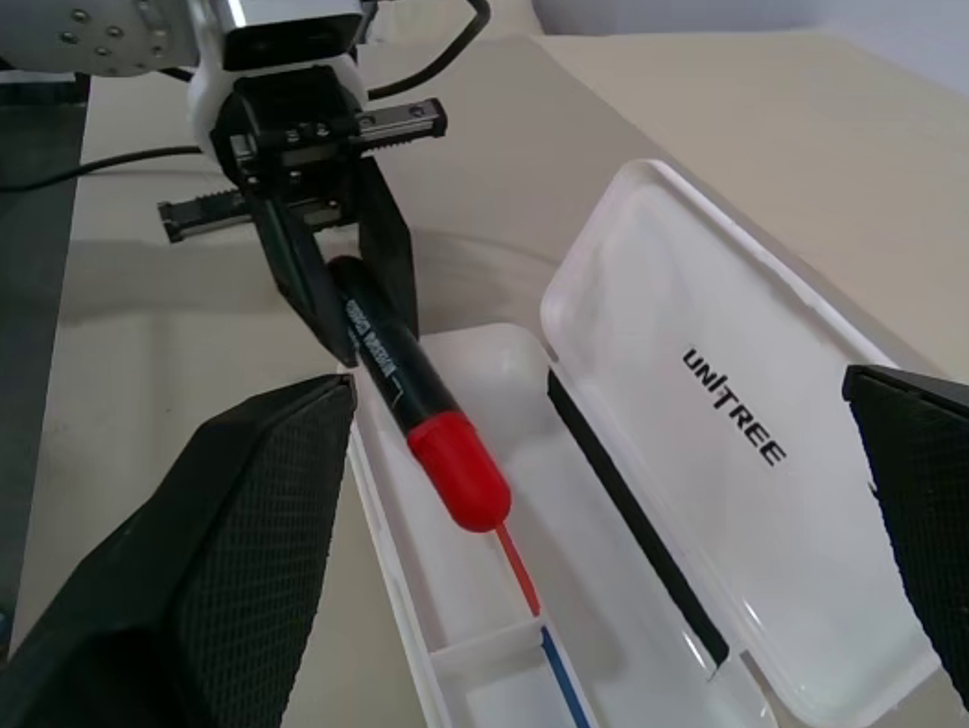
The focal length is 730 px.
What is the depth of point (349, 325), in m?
0.232
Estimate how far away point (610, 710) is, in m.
0.215
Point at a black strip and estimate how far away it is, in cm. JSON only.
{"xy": [605, 470], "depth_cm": 27.9}
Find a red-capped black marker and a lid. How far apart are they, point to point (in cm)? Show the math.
Red-capped black marker: at (446, 445), depth ~ 19.4 cm
Lid: at (704, 362), depth ~ 24.9 cm
Offset in the image plane ~ 8.3 cm
Depth offset = 24.9 - 19.4 = 5.5 cm
Straight-line distance = sqrt(offset in the image plane**2 + depth offset**2) = sqrt(8.3**2 + 5.5**2) = 10.0 cm
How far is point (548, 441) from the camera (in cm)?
30.3
